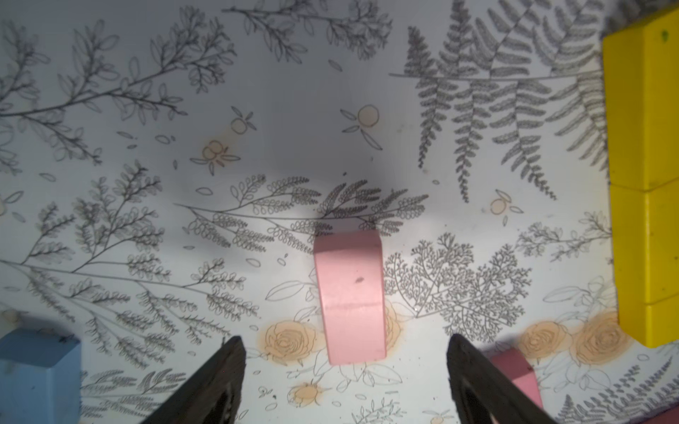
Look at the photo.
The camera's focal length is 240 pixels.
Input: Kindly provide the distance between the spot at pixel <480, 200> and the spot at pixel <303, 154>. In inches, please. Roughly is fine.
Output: 3 in
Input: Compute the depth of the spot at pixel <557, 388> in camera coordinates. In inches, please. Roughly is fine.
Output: 6 in
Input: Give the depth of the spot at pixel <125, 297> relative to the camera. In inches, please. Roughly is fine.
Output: 5 in
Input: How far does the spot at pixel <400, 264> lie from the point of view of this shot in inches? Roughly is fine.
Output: 5 in
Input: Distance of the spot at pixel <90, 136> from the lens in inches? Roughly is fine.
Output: 4 in
